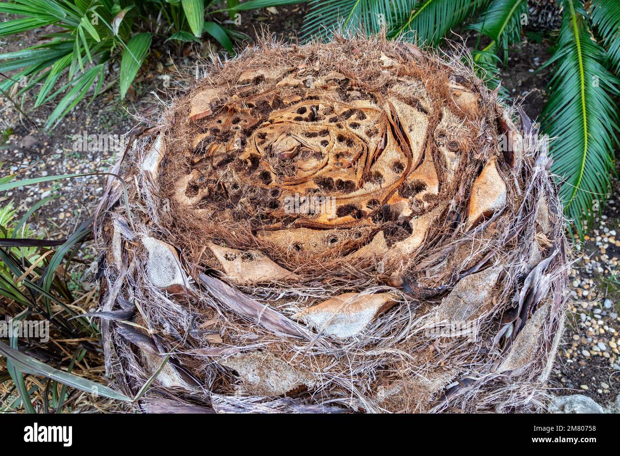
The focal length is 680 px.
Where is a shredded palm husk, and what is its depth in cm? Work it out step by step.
Location: (341, 263)
Edges: (99, 241), (564, 237)
Span in pixels = √((564 - 99)² + (241 - 237)²) = 465 px
True span ≈ 76.8 cm
Depth = focal length × true span / span in pixels = 680 × 76.8 / 465 = 112.3 cm
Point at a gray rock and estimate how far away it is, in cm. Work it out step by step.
Location: (574, 404)
Edges: (551, 404), (602, 407)
Span in pixels = √((602 - 551)² + (407 - 404)²) = 51 px
True span ≈ 10.7 cm
Depth = focal length × true span / span in pixels = 680 × 10.7 / 51 = 142.7 cm
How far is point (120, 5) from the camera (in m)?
1.715
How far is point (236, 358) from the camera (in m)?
1.068
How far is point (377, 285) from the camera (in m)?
1.061
